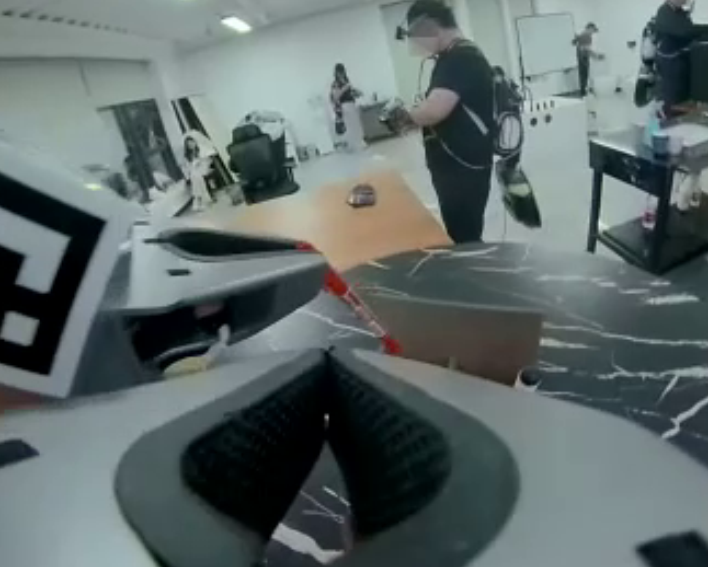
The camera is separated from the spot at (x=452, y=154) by 58.1 in.
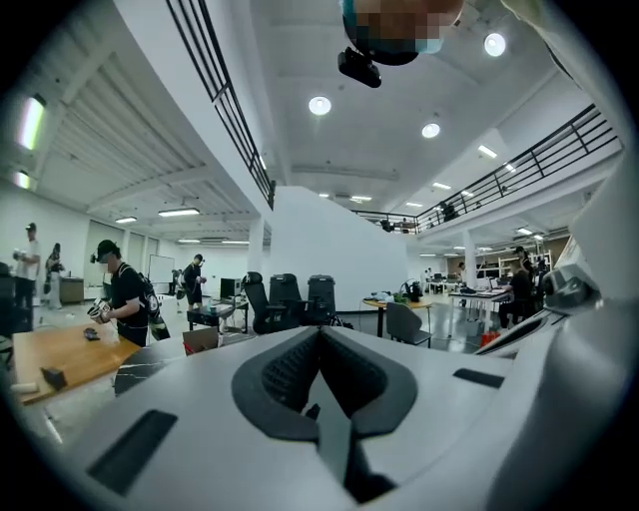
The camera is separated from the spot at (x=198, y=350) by 19.4 in.
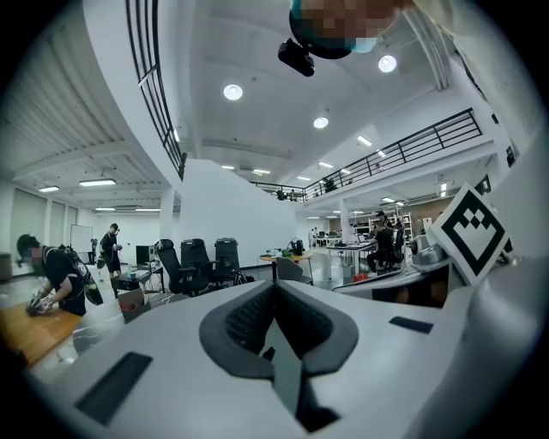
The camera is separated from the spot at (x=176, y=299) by 29.0 in.
